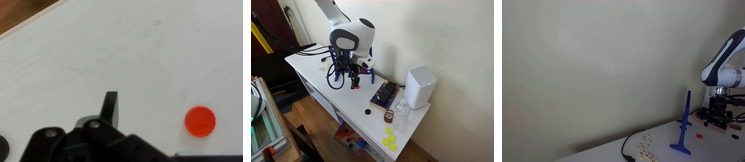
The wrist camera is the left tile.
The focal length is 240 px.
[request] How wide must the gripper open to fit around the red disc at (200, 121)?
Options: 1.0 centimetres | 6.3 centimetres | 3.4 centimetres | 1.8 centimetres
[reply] 3.4 centimetres
